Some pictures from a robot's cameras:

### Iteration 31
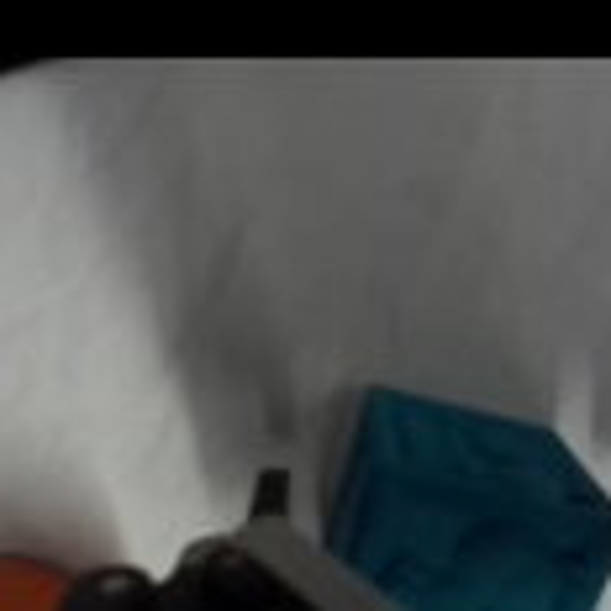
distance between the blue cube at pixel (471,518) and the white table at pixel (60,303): 0.118 m

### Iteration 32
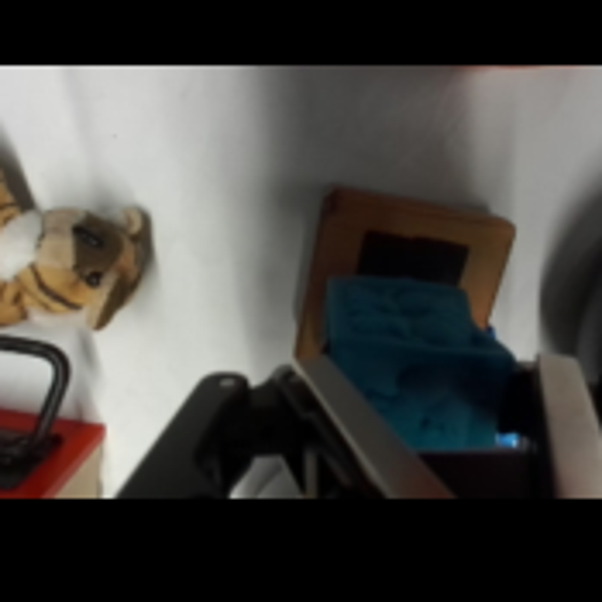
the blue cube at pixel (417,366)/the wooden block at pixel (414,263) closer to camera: The blue cube
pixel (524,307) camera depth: 0.233 m
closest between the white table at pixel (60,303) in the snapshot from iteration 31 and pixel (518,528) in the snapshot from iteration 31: Pixel (518,528) in the snapshot from iteration 31
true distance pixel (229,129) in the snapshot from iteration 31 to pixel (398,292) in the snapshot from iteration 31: 0.058 m
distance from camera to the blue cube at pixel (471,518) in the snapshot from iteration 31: 0.124 m
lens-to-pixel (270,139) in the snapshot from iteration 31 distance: 0.164 m
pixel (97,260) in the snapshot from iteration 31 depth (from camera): 0.170 m
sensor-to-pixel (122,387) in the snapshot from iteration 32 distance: 0.260 m
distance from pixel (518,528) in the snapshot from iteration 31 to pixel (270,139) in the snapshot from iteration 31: 0.108 m
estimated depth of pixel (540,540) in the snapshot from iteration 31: 0.124 m
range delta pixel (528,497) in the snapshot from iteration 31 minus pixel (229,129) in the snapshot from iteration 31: -0.039 m
